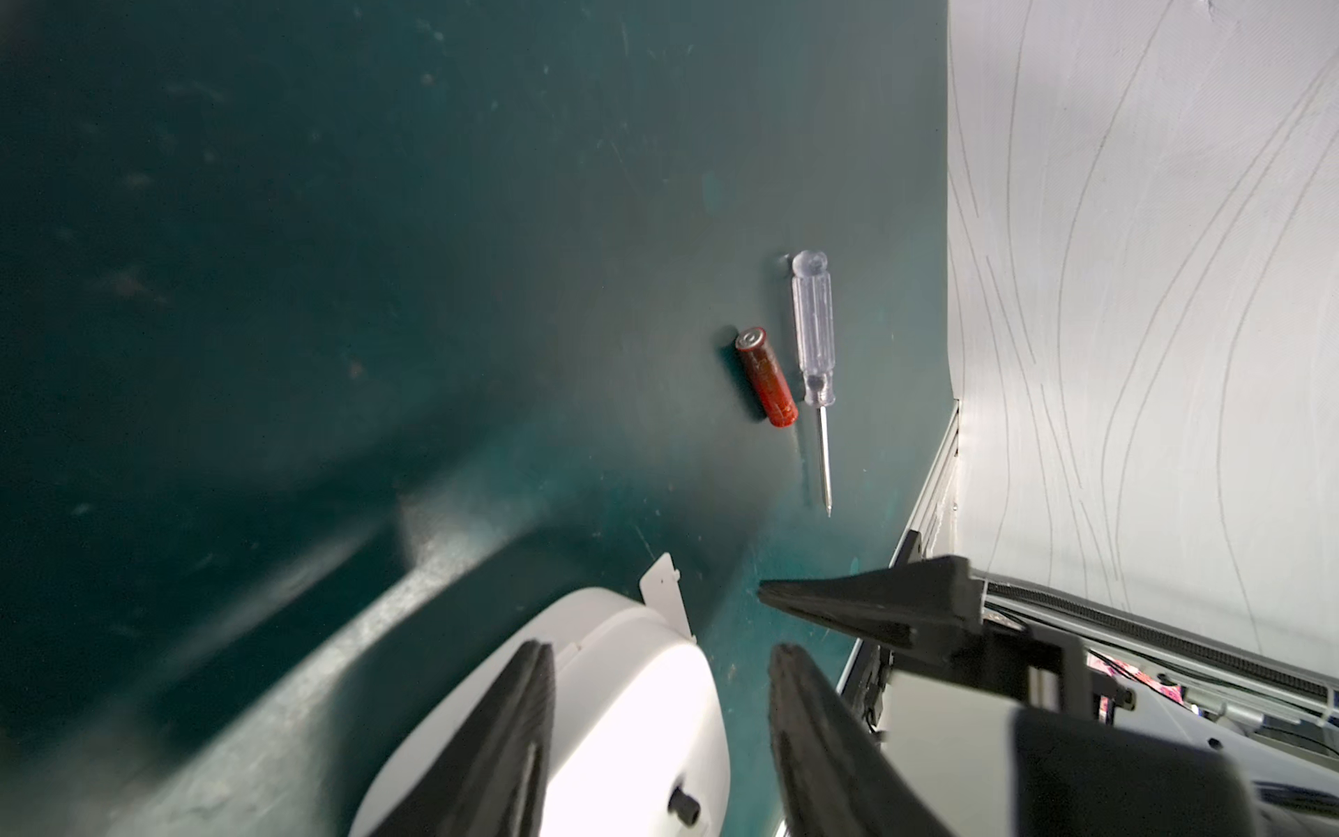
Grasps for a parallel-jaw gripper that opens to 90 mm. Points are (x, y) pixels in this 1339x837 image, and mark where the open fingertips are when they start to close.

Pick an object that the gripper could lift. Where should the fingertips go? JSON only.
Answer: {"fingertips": [[739, 308], [781, 439]]}

